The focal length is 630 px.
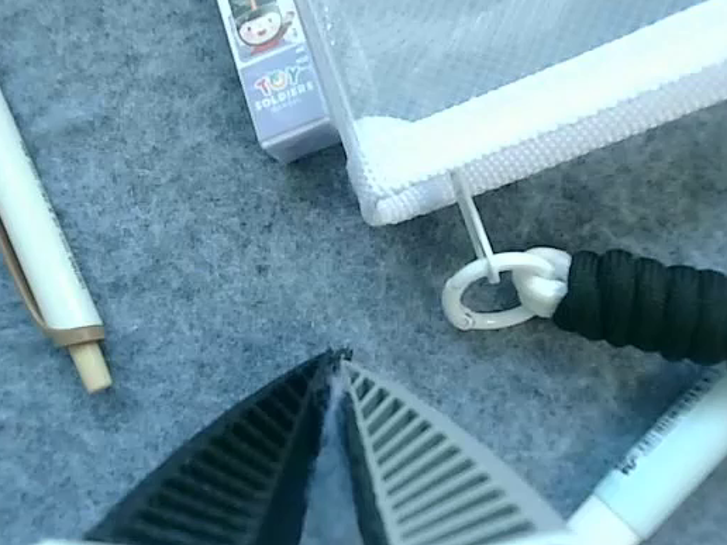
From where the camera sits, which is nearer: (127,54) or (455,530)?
(455,530)

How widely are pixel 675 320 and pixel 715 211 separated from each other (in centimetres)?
3.3

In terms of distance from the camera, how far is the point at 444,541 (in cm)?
8.2

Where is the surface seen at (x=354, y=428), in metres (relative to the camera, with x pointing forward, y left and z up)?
(0.112, 0.002, -0.027)

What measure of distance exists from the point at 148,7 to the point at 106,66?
0.017 m

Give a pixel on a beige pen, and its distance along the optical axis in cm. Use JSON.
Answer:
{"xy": [7, 192], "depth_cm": 14.3}

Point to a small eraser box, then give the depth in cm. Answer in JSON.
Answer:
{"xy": [271, 52], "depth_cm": 13.1}

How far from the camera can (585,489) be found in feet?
0.429

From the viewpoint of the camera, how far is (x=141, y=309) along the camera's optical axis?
0.146 meters

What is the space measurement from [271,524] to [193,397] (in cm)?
5.7

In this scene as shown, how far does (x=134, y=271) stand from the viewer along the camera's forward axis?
14.7cm

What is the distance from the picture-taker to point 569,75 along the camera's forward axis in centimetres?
10.6

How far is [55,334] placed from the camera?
13.9cm

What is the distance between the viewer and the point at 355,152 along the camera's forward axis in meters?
0.116

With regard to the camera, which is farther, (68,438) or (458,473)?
(68,438)

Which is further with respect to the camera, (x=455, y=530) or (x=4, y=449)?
(x=4, y=449)

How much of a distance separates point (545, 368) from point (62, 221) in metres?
0.115

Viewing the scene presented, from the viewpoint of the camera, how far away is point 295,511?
0.107 metres

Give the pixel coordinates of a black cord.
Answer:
[662, 307]

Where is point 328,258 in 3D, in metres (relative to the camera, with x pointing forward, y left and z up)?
(0.141, 0.008, 0.003)
